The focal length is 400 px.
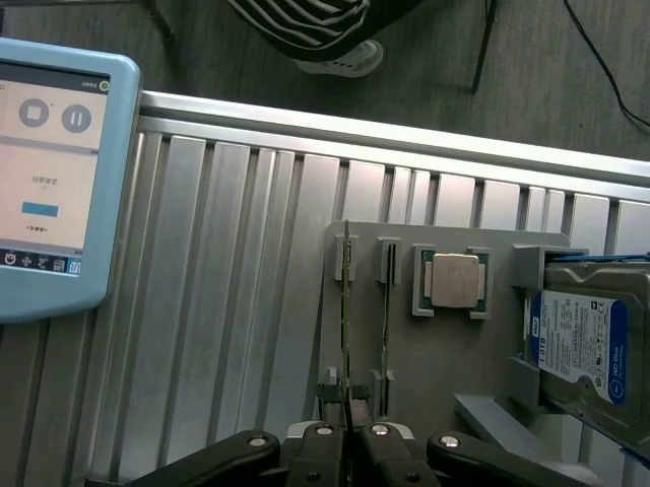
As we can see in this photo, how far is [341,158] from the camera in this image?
1.153ft

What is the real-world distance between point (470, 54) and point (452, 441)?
1.36 m

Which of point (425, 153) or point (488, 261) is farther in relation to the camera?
point (425, 153)

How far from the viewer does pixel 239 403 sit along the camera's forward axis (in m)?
0.34

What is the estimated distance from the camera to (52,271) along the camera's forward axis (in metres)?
0.32

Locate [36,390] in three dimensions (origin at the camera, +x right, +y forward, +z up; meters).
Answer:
(-0.251, 0.345, -0.124)

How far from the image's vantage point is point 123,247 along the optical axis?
34.9 cm

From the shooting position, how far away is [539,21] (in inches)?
48.39

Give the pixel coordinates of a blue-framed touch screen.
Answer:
(56, 174)

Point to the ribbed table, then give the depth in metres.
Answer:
[234,304], 0.347 metres

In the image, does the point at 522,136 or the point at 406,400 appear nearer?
the point at 406,400

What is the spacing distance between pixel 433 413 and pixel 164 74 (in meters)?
1.25

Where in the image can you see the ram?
[347, 304]

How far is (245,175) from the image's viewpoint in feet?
1.15

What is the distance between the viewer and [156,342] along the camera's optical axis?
34.5cm

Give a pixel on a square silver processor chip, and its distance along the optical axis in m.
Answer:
(453, 279), 0.321 m

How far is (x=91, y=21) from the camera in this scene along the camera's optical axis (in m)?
1.24

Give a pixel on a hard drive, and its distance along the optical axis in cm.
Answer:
(579, 344), 25.4 cm

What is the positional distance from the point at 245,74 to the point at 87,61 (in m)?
0.98

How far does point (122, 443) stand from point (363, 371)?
0.713ft

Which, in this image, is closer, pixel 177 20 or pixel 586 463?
pixel 586 463

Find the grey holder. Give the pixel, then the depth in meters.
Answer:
(446, 355), 0.332 meters

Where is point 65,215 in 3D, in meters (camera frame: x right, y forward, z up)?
(-0.210, 0.321, 0.026)
